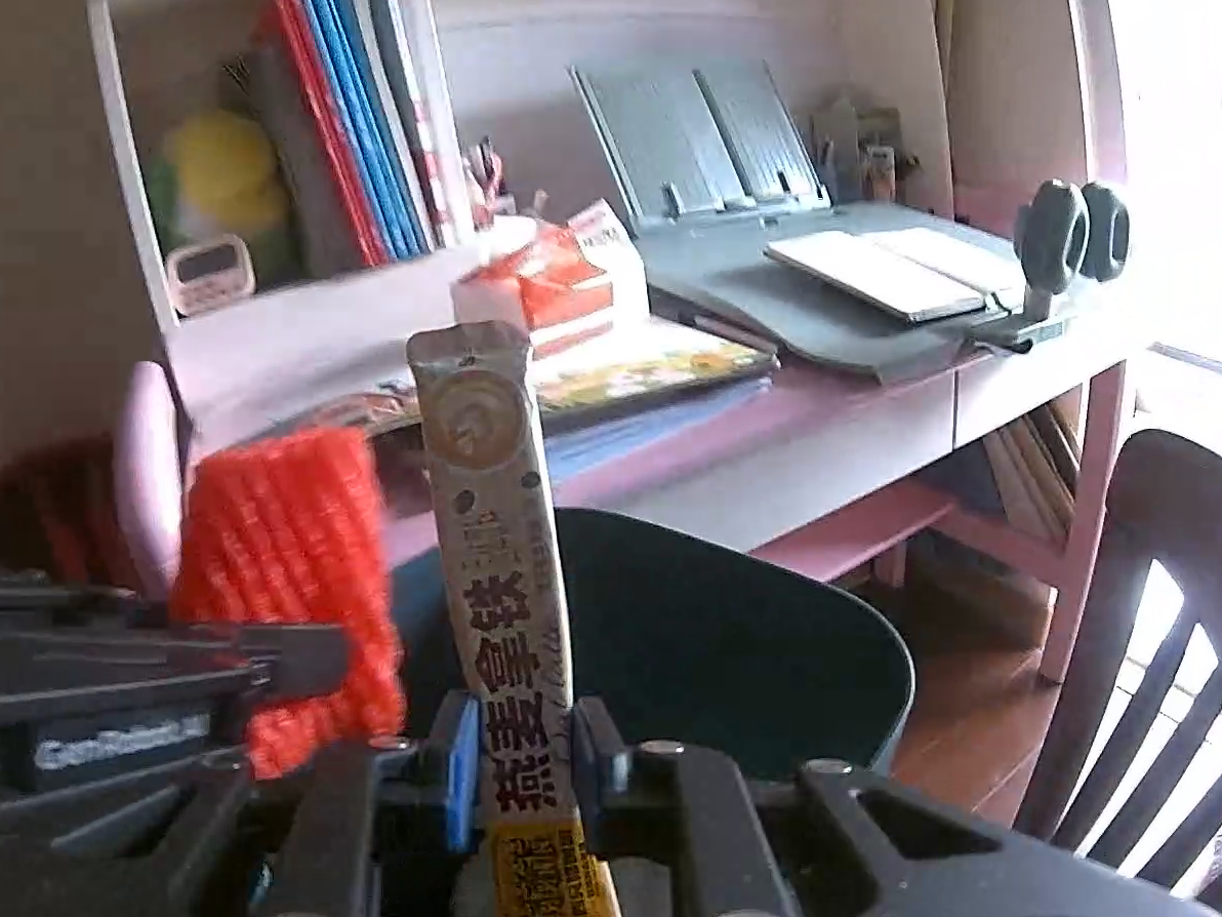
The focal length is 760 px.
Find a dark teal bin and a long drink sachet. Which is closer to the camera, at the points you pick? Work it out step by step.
Dark teal bin: at (749, 615), depth ≈ 32.0 cm
Long drink sachet: at (510, 575), depth ≈ 14.0 cm
Compare the depths: 14.0 < 32.0
Closer: long drink sachet
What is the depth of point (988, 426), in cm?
56.9
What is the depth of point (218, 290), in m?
0.601
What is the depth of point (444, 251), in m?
0.656
